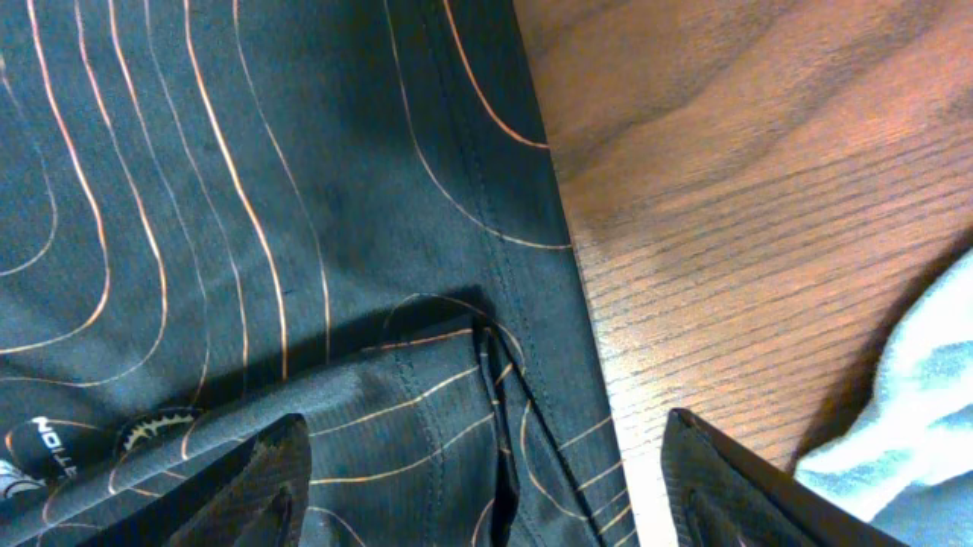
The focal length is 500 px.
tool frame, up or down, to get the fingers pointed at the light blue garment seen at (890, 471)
down
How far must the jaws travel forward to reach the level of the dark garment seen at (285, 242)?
~4.1 centimeters
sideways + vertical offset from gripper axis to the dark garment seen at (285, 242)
4.9 centimeters to the left, 2.7 centimeters up
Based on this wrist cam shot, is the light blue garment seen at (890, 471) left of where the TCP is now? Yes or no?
no
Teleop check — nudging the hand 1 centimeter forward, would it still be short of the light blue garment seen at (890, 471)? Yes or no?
yes
